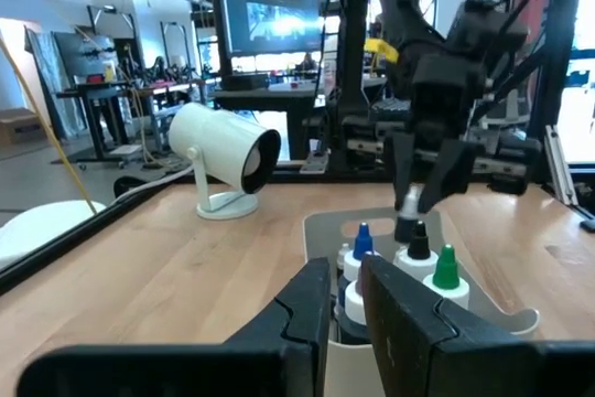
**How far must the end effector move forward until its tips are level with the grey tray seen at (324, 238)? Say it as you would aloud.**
Twenty-four centimetres

